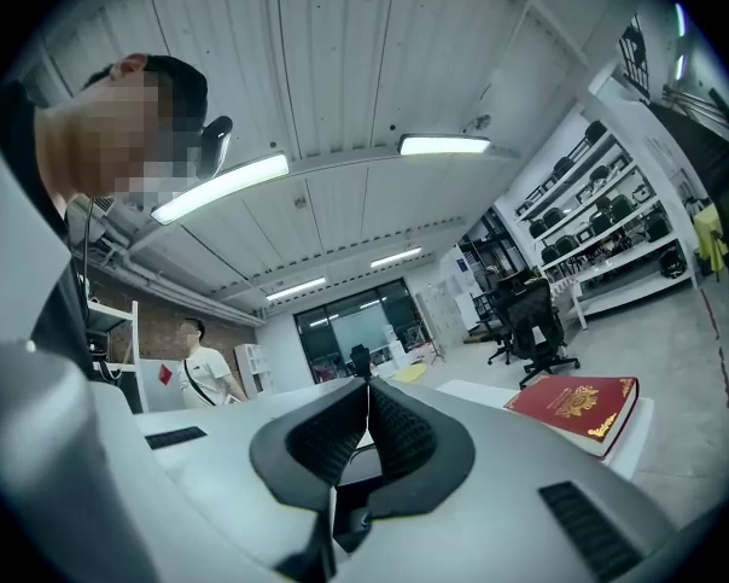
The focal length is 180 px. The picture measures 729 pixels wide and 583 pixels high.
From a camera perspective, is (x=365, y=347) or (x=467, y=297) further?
(x=467, y=297)

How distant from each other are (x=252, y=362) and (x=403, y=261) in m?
4.295

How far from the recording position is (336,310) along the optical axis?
4.460m

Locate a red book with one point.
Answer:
[578, 404]

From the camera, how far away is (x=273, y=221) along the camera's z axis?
2.201 metres

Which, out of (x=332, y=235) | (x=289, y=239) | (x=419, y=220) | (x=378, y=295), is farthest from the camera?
(x=378, y=295)

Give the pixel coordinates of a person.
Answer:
(198, 362)

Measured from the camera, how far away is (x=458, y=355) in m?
3.861

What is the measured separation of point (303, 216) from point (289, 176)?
0.928 metres

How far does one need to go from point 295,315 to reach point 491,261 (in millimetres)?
5626

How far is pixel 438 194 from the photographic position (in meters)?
2.869

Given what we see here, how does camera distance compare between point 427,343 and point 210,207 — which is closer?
point 210,207

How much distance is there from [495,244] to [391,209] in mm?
3904

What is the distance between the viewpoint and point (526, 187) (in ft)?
12.657

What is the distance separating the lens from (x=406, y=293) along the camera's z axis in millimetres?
4654

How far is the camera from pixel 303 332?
429.9cm

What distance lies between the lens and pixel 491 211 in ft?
15.470

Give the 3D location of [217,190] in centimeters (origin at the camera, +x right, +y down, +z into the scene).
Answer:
(-115.7, -79.5, 110.4)

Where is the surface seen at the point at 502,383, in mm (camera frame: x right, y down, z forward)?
(1684, 1128, 1771)
